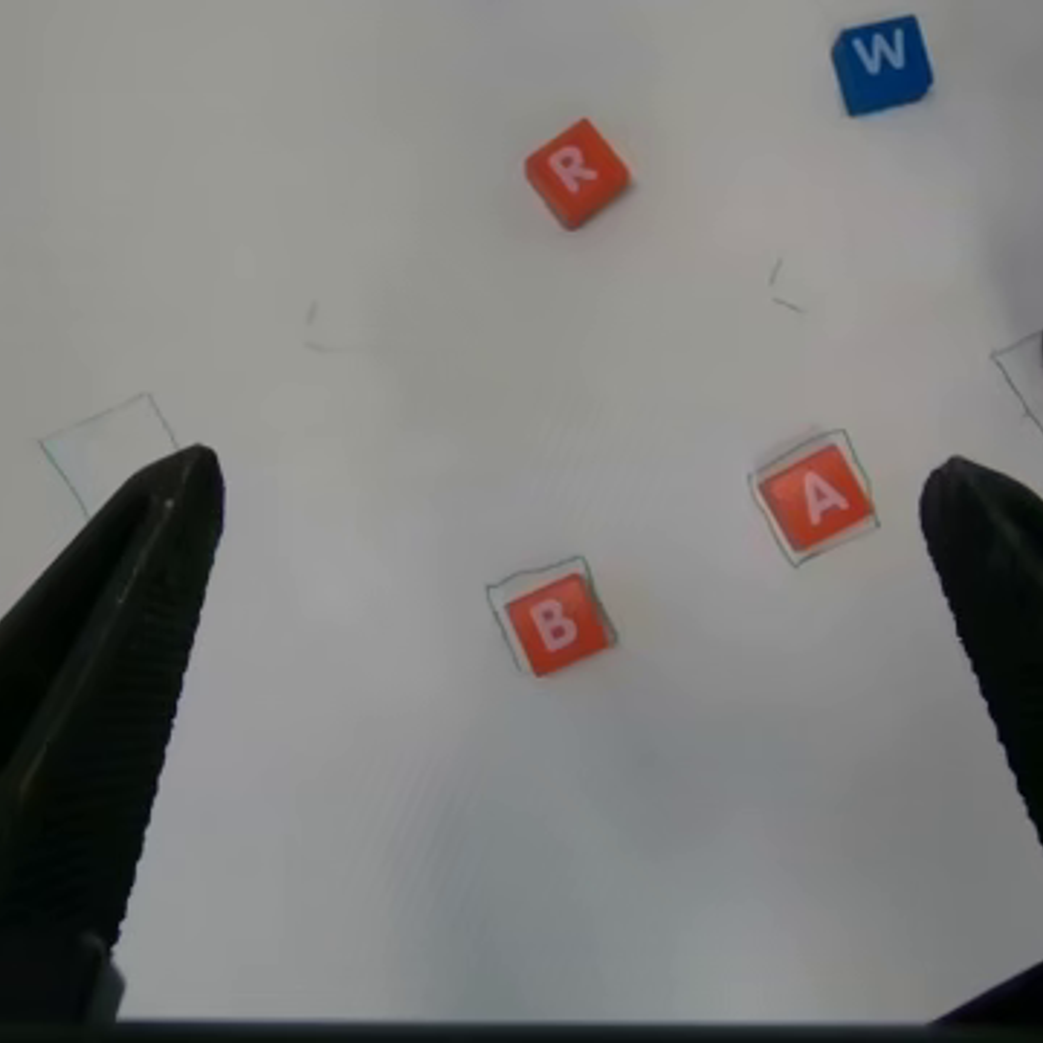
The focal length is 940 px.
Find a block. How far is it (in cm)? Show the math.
Location: (577, 172)
Edges: (552, 142), (602, 206)
Apparent span = √((602 − 552)² + (206 − 142)²) = 81 px
True span ≈ 3.2 cm
Depth = focal length × true span / apparent span = 940 × 3.2 / 81 = 37.1 cm
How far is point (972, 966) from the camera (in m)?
0.34
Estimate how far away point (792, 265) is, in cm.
36.8
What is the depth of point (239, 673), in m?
0.36
